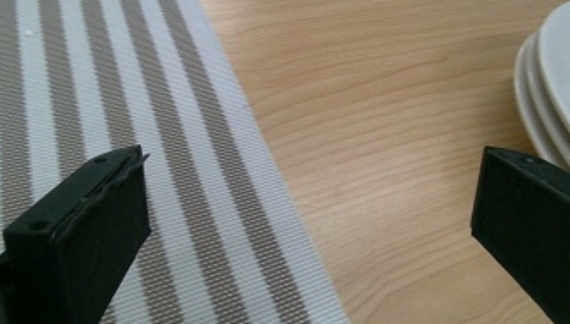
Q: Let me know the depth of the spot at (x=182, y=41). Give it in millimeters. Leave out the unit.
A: 220
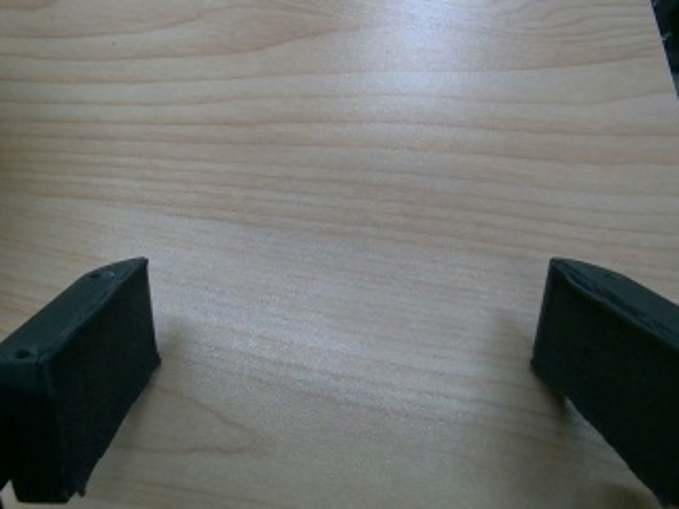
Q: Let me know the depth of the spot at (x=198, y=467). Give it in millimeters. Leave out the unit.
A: 90
